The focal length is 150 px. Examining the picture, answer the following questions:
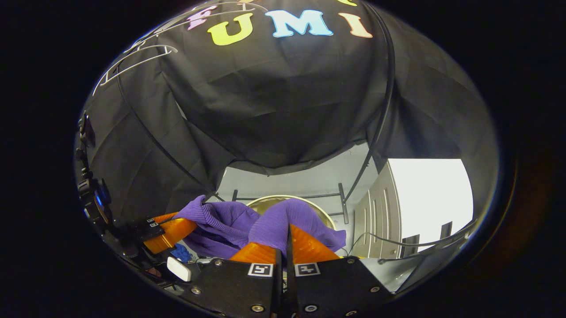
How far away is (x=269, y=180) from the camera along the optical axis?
1.41 metres

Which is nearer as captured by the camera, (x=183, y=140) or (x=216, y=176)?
(x=183, y=140)

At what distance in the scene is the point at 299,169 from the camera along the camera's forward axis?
1345mm

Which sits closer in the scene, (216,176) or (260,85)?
(260,85)

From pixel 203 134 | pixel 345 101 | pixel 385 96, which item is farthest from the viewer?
pixel 203 134

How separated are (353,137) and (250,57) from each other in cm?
101.2

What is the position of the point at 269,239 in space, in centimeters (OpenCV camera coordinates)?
(-1.3, 7.5, 10.4)

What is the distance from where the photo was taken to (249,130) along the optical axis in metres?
0.97

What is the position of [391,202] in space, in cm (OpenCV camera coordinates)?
(34.2, 14.7, 34.2)

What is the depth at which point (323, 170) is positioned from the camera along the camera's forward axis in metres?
1.31

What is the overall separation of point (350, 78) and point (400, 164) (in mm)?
620

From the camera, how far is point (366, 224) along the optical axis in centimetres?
54.9

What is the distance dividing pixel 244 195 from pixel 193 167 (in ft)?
1.97

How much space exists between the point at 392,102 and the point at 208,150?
1575 millimetres

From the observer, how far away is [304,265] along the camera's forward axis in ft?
0.21

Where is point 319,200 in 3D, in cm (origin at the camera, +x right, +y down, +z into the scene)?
(30.1, 37.4, 116.5)

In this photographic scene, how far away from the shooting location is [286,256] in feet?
0.29

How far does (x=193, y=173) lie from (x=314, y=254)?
1363 mm

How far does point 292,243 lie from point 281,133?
93.9 centimetres

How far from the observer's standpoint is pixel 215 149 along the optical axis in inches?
46.77

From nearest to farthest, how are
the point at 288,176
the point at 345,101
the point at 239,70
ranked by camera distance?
1. the point at 239,70
2. the point at 345,101
3. the point at 288,176

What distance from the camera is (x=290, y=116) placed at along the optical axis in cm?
85.7

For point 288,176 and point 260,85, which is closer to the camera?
point 260,85
